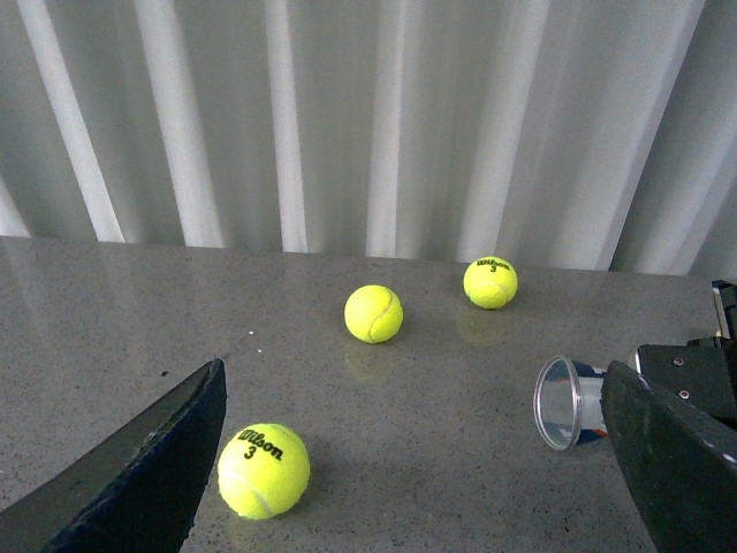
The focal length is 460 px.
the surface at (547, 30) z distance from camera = 21 in
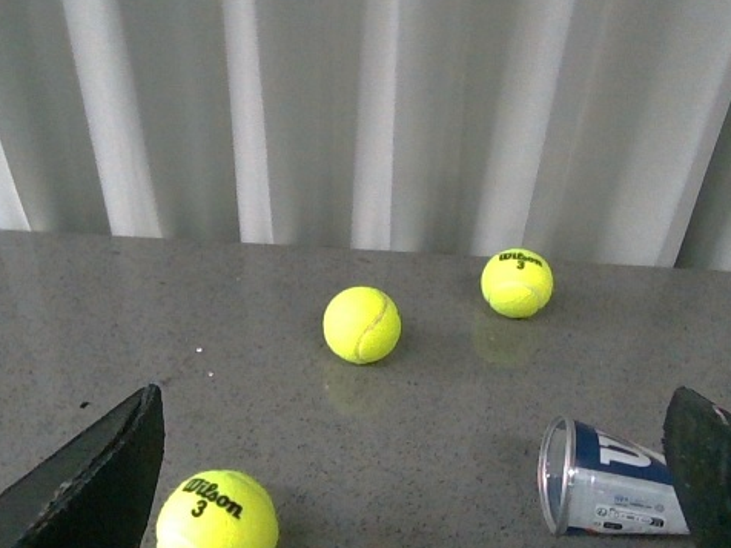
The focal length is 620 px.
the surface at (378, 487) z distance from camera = 17 in
